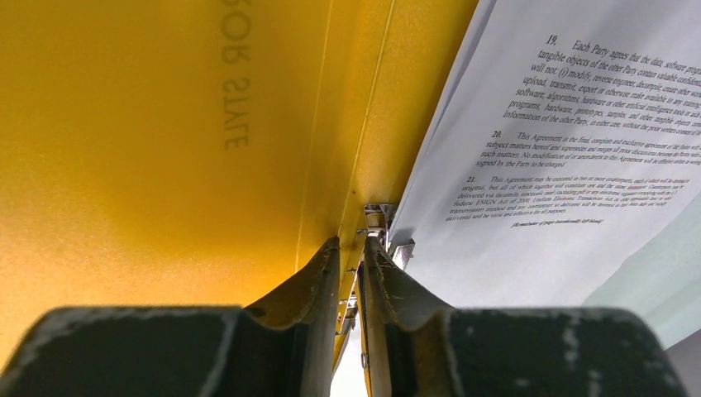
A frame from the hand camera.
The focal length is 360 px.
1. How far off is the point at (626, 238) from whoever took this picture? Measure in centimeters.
Roughly 24.0 centimeters.
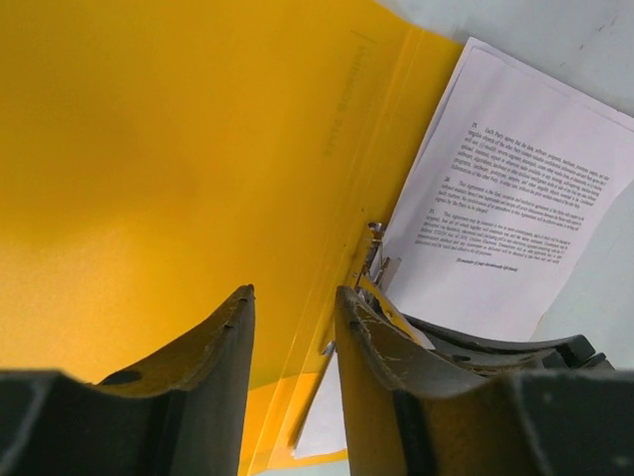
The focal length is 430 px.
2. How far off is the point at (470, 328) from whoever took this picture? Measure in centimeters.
Roughly 35.8 centimeters.
